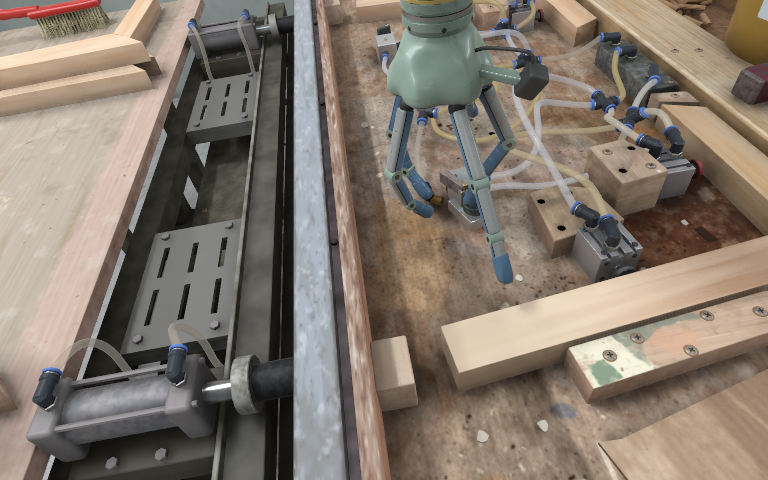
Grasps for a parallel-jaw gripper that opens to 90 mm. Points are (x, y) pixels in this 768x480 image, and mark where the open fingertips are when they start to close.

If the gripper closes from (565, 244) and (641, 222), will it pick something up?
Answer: Yes

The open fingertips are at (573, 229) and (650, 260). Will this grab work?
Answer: No

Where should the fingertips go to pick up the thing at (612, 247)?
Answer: [[562, 219], [635, 260]]

